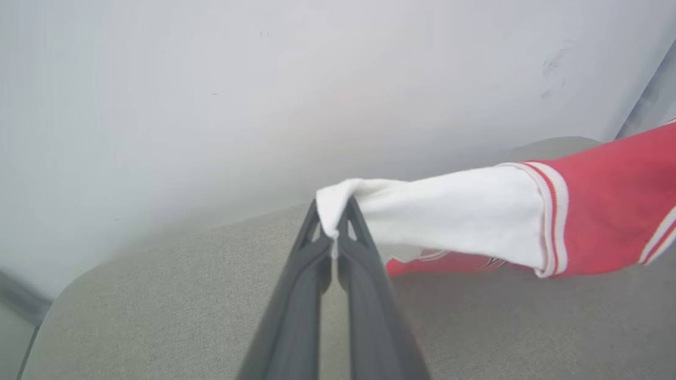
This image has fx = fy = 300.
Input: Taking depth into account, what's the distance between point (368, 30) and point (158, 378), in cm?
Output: Straight line: 60.3 cm.
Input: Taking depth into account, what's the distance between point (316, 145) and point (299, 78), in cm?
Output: Straight line: 14.8 cm.
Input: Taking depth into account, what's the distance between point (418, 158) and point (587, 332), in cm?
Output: Straight line: 49.3 cm.
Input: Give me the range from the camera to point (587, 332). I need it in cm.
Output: It's about 34.7 cm away.
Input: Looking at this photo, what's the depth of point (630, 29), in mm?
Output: Approximately 737 mm.
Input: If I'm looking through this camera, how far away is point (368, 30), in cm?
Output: I'd estimate 53.5 cm.
